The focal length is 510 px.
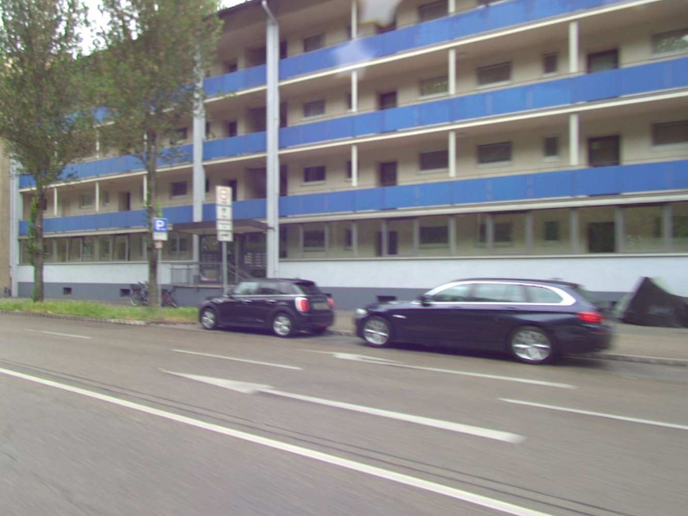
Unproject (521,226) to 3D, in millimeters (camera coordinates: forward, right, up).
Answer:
(17510, 5657, 995)

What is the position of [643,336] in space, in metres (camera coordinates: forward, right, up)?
(12.39, 6.58, -1.70)

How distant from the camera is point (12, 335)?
1181 cm

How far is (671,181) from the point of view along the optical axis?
14.8m

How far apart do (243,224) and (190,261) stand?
6.18 m

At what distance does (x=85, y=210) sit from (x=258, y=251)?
13.0 meters

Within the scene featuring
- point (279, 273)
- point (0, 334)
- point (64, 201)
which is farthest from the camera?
point (64, 201)

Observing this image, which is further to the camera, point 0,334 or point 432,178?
point 432,178

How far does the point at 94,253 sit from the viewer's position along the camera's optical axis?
26196 mm

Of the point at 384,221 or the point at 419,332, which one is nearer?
the point at 419,332

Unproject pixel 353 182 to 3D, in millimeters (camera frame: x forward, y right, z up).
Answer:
(20172, 318, 2872)

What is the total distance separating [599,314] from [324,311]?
19.2 ft

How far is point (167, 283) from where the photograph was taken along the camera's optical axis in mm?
22136

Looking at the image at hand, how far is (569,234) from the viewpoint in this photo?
55.6 feet

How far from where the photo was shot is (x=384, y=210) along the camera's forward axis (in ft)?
65.6

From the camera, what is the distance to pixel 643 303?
14.2 m

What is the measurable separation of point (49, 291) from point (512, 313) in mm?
24766

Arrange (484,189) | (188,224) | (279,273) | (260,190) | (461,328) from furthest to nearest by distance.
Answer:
(260,190)
(188,224)
(279,273)
(484,189)
(461,328)

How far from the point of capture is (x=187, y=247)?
76.8 feet

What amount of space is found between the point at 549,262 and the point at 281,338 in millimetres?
8491

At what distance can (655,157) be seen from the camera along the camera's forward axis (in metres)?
16.1

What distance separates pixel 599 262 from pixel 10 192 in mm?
28780

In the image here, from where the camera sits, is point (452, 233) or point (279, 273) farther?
point (279, 273)
